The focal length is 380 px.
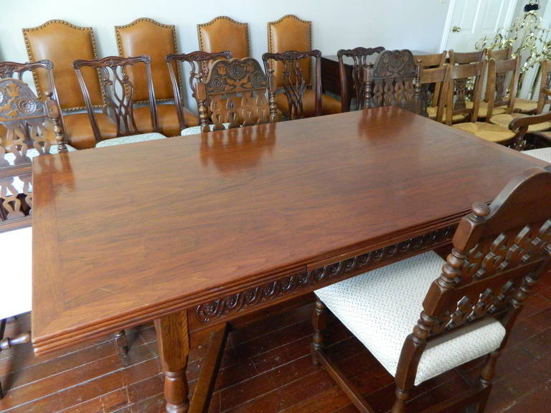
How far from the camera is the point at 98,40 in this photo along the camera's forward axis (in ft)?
9.09

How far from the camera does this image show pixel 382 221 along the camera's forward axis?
100cm

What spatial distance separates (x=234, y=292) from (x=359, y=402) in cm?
71

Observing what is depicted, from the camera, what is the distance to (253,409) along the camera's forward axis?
1319 millimetres

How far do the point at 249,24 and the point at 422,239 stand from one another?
275 cm

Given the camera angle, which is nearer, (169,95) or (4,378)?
(4,378)

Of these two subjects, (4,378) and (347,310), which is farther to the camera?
(4,378)

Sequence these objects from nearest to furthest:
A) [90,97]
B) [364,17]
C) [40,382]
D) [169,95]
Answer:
[40,382] < [90,97] < [169,95] < [364,17]

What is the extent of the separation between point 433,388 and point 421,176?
2.61 feet

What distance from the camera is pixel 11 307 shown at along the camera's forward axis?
1.21 m

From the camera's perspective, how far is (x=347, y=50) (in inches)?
116

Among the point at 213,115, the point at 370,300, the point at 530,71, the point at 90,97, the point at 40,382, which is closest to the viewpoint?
the point at 370,300

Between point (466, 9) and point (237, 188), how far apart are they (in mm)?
4049

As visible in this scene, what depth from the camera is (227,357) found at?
152 cm

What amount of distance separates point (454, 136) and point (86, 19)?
8.42 feet

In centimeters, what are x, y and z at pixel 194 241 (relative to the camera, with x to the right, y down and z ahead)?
(-19, 8, 91)

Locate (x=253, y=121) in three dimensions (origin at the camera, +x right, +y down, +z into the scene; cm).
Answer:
(-11, -41, 183)

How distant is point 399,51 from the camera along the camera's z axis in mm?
2070

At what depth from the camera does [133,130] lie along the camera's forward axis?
2.43 m

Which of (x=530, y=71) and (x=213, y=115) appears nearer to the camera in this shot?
(x=213, y=115)

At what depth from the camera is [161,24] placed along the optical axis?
111 inches

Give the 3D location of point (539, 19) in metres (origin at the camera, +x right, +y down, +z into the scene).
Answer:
(2.80, -1.99, 4.02)

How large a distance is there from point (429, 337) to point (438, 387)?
0.62 m
